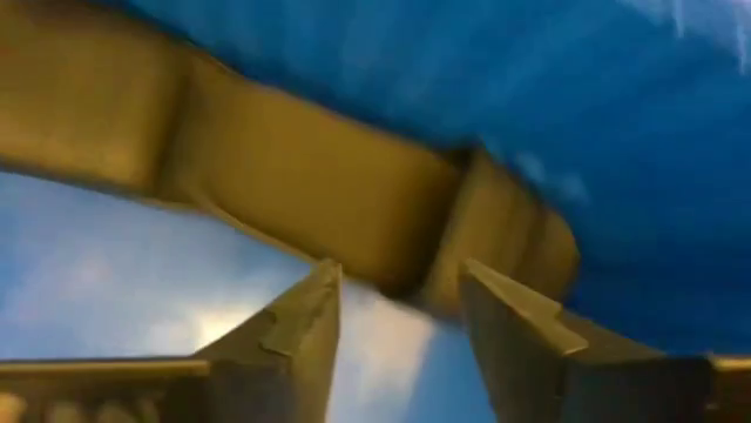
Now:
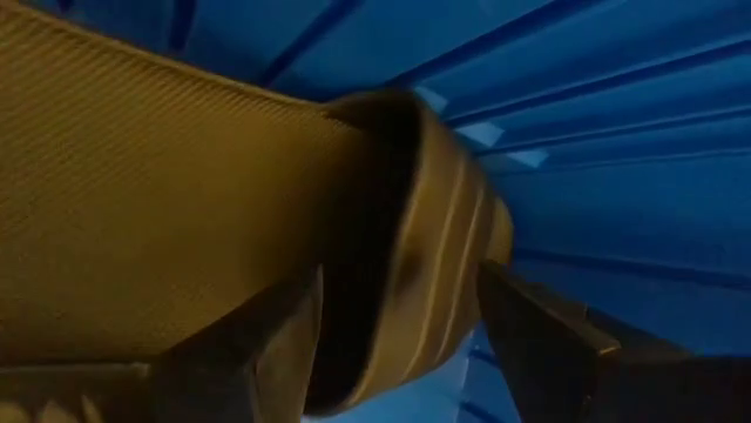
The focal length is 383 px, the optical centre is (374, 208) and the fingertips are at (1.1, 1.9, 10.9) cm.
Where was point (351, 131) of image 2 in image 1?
[448, 167]
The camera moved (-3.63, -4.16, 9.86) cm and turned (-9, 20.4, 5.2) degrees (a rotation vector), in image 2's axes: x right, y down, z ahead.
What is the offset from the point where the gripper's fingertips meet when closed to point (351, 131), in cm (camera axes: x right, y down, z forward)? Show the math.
In image 1: (448, 167)
Lens distortion: small
With the camera's turn undone = (448, 167) rotated by (9, -20.4, -5.2) degrees = (303, 104)
Disparity in x = 303 - 351 = -48 px
Pixels from centre = 303 - 374 = -71 px
Depth = (focal length · move right - pixels from centre · move ahead) / disparity = (383 · (-3.63) - (-71) · 9.86) / (-48) = (-1390.29 - (-700.06)) / (-48) = -690.23 / (-48) = 14.4 cm
Right of the camera = (x - centre x) · depth / focal length = (351 - 374) · 14.4 / 383 = -0.9 cm
Down from the camera = (y - centre y) · depth / focal length = (131 - 208) · 14.4 / 383 = -2.9 cm
Offset = (right, down, depth) - fingertips = (-0.9, -2.9, 14.4) - (1.1, 1.9, 10.9) = (-2.0, -4.8, 3.5) cm
Would closing now pinch that exact spot? no
